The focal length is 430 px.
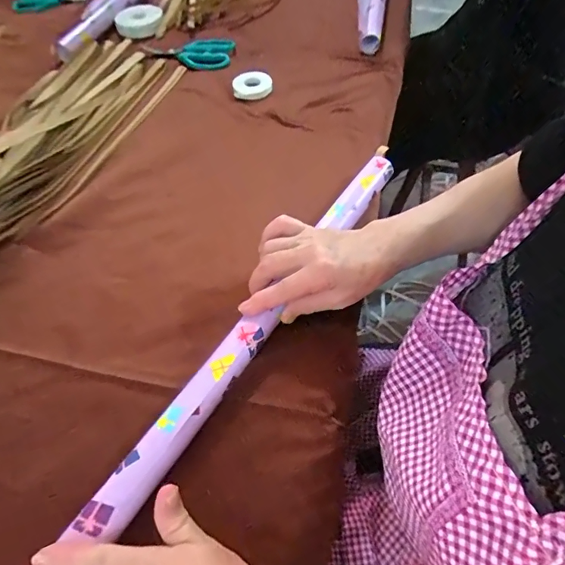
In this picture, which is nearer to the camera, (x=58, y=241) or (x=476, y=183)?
(x=476, y=183)

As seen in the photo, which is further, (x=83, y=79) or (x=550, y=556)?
(x=83, y=79)

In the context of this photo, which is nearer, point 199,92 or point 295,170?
point 295,170

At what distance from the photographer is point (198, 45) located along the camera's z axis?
0.71m

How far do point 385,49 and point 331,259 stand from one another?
470mm

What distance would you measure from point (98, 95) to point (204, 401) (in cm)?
49.7

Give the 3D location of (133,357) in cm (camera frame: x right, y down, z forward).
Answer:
(-13.9, 7.0, 40.6)

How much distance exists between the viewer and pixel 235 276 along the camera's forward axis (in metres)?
0.47

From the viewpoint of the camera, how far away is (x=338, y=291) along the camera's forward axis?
1.253 feet

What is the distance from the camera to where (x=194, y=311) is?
1.430 feet

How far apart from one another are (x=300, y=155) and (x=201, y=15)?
0.39m

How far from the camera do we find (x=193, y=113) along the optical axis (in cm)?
59.8

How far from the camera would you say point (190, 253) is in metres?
0.49

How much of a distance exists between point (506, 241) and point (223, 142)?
0.40 meters

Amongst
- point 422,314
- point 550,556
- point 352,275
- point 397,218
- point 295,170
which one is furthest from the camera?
point 295,170

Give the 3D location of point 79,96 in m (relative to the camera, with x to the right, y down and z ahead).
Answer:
(-0.287, -0.263, 0.613)

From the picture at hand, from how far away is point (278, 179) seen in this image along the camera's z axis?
1.758ft

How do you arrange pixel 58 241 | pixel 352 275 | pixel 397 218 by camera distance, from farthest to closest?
pixel 58 241 → pixel 397 218 → pixel 352 275

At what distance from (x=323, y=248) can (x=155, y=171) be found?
0.912 feet

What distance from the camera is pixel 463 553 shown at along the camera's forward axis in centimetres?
21.9

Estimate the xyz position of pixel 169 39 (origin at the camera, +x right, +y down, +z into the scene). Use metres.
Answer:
(-0.191, -0.410, 0.734)

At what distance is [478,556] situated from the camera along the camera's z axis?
210 millimetres

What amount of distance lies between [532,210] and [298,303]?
19.5 cm
